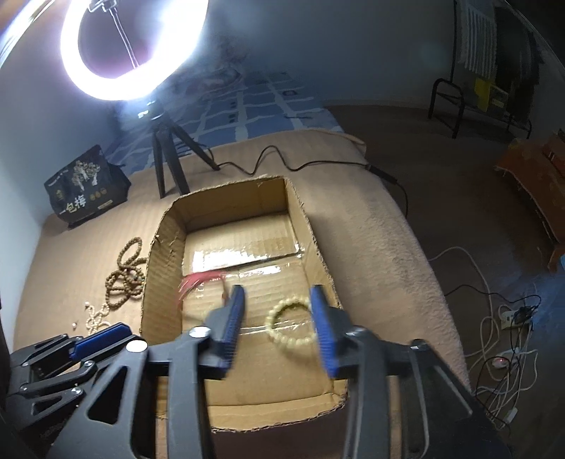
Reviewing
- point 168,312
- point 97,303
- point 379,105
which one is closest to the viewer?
point 168,312

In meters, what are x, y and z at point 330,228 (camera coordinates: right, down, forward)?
(0.070, -0.009, 0.287)

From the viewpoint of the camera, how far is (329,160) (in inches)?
15.29

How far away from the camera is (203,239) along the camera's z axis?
0.291 metres

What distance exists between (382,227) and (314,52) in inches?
58.03

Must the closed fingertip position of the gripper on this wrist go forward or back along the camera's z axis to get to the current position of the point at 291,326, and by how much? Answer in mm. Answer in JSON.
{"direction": "forward", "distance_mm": 78}

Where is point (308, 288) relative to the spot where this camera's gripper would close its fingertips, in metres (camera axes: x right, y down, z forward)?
(0.031, 0.023, 0.104)

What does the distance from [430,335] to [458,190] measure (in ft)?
3.073

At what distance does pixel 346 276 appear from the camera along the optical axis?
24.1 cm

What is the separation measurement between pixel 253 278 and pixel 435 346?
0.757 ft

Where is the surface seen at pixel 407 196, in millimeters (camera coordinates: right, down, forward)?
(531, -158, 772)

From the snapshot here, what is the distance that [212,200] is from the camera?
0.280m

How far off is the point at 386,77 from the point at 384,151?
33.30 inches

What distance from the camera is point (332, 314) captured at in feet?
0.301

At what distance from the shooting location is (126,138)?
76.0 cm

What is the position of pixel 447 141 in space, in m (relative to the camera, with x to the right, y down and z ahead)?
(1.112, -0.615, 1.011)

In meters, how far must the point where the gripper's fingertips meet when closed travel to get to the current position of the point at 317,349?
0.102

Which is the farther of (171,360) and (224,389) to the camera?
(224,389)

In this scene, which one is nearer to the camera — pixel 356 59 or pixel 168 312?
pixel 168 312

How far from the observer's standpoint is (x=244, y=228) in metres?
0.295

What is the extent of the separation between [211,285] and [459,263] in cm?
74.7

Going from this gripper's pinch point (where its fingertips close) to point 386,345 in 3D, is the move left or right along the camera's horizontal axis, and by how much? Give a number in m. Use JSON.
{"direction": "right", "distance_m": 0.041}

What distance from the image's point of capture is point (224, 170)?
408 millimetres

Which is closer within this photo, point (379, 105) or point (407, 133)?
point (407, 133)

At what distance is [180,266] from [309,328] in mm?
179

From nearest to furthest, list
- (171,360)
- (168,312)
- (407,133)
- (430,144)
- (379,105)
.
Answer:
(171,360), (168,312), (430,144), (407,133), (379,105)

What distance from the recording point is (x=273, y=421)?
0.375 feet
